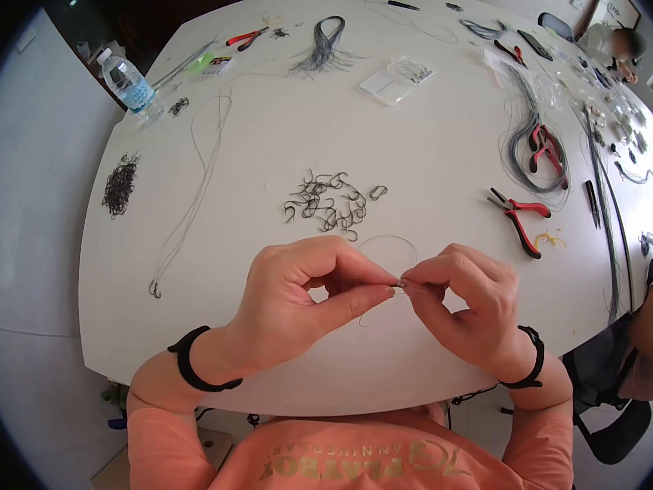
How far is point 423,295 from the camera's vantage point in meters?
0.160

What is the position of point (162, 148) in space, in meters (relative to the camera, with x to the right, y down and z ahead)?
(-0.300, -0.173, 0.359)

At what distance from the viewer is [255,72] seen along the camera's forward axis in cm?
38.3

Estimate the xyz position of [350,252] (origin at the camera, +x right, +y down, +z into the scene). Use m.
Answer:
(0.014, 0.005, 0.153)

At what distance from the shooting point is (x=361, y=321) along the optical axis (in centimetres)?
22.0

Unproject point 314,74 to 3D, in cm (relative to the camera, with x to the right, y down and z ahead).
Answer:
(-2.5, -29.6, 36.2)

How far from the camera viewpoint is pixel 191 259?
310 mm

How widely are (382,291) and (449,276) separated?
4.4 centimetres

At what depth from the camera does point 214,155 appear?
0.344 m

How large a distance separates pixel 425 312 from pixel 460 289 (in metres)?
0.034

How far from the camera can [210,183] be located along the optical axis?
1.092 ft

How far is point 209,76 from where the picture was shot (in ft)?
1.331

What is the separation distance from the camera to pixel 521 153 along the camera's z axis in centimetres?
29.9

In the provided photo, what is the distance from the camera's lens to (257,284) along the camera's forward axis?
0.484 feet

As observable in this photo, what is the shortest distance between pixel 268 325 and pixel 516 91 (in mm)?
586

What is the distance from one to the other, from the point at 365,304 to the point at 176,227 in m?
0.305

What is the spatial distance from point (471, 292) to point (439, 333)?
0.143ft
